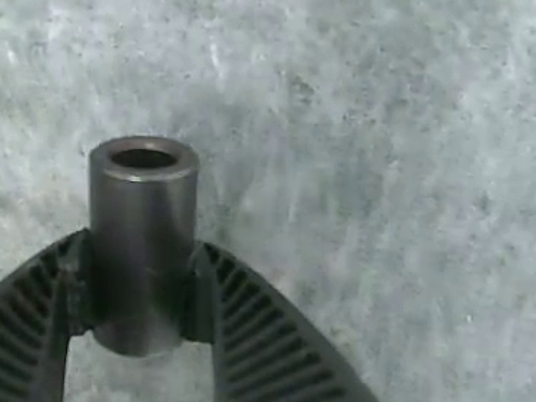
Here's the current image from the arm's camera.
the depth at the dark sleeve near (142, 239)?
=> About 11.4 cm
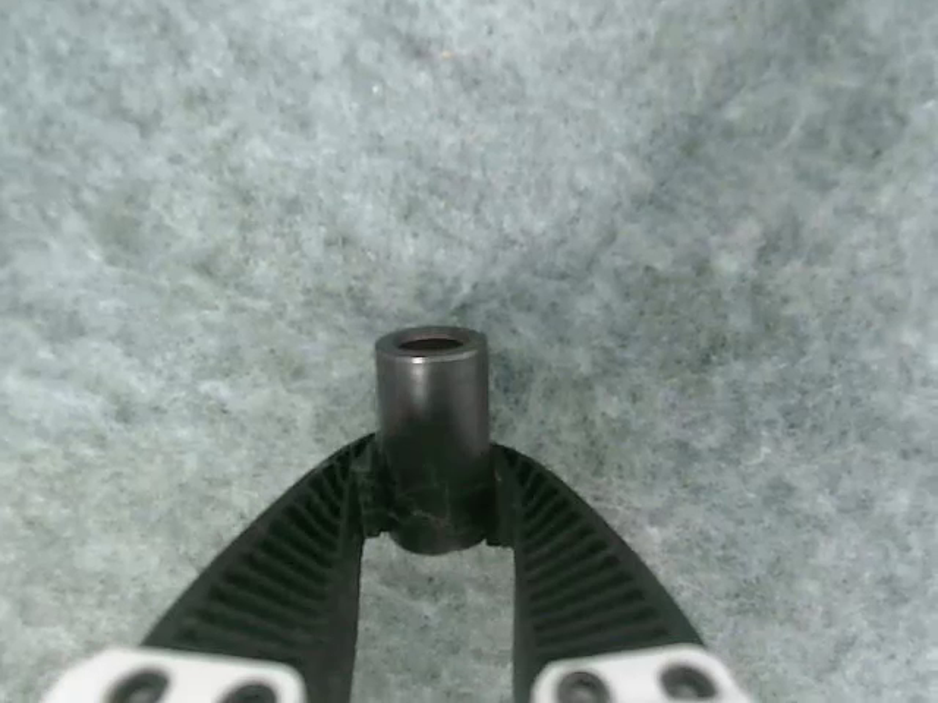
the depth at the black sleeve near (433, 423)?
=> About 10.4 cm
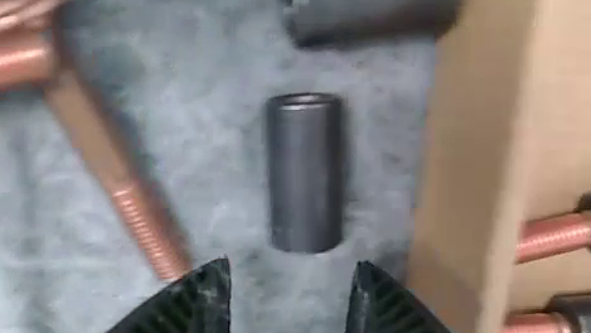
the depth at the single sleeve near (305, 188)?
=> About 13.4 cm
